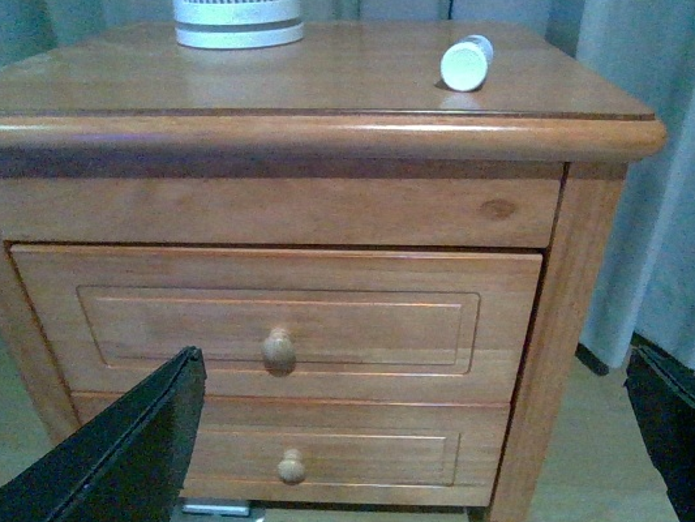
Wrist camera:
estimated depth of the small white medicine bottle located at (464, 63): 32.7 cm
nearest pick (the point at (94, 212), the point at (191, 359)): the point at (191, 359)
range the small white medicine bottle located at (464, 63) to the point at (549, 205): 10.7 cm
the point at (291, 354) z distance from camera: 41.1 cm
depth of the point at (644, 120): 29.6 cm
the point at (510, 252) or the point at (386, 386) farther away: the point at (386, 386)
the point at (386, 386) to the point at (94, 212) dist: 25.5 cm
